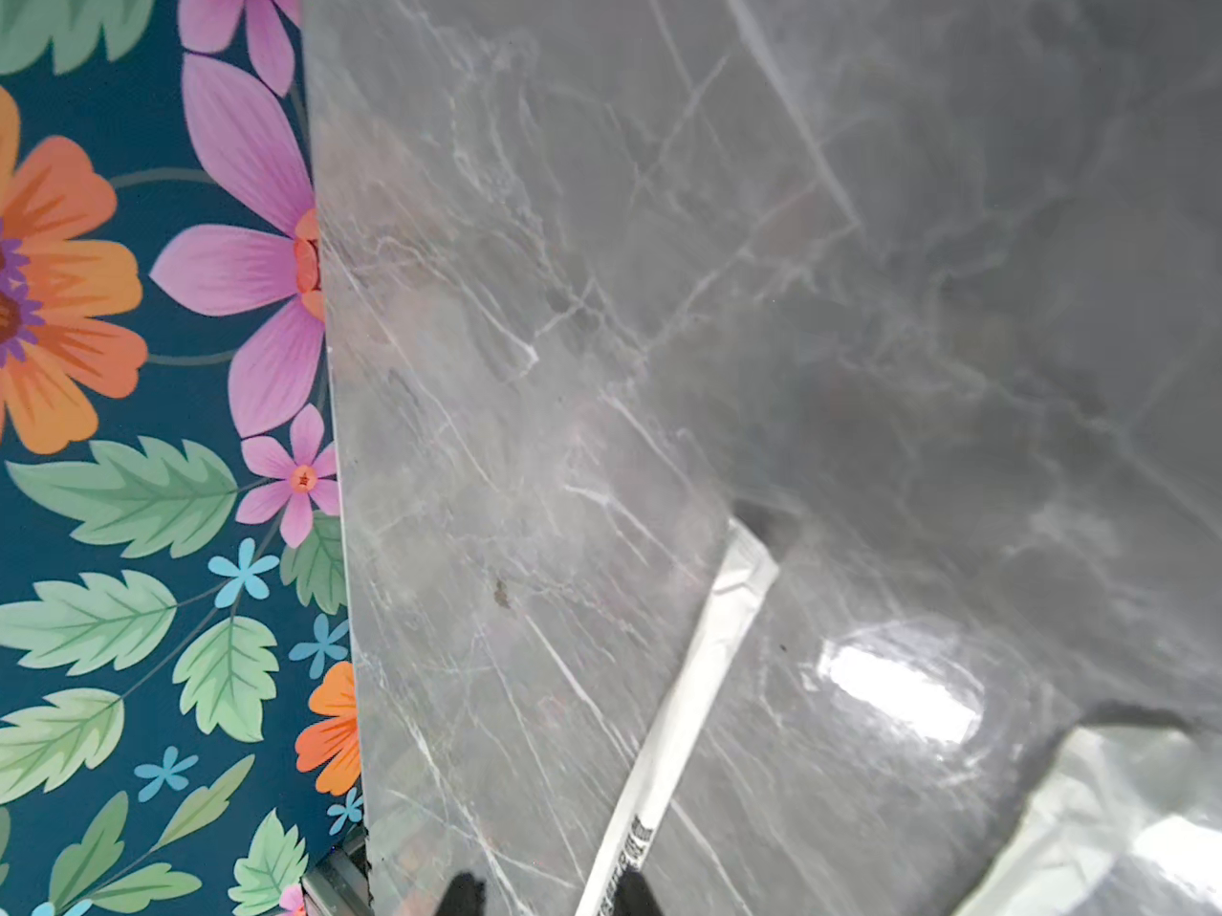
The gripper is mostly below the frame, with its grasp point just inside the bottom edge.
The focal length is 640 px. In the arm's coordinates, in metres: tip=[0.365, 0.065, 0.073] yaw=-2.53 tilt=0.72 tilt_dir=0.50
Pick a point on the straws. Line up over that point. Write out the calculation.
Straws: at (673, 730)
Where the gripper would land: (737, 709)
Offset right in the picture: about -0.015 m
Offset up in the picture: about -0.014 m
Picture right, in the arm's axes = (cos(yaw), sin(yaw)) = (cos(-2.53), sin(-2.53)) = (-0.819, -0.574)
Picture up, in the arm's axes = (-sin(yaw), cos(yaw)) = (0.574, -0.819)
Move = offset right * picture right + offset up * picture up = -0.015 * (-0.819, -0.574) + (-0.014) * (0.574, -0.819) = (0.004, 0.020) m
New position = tip + move = (0.365, 0.065) + (0.004, 0.020) = (0.369, 0.085) m
Length of the move = sqrt(0.004^2 + 0.020^2) = 0.02040 m
Lined up before moving (within 0.02 m)? 0.02040 >= 0.02, so no
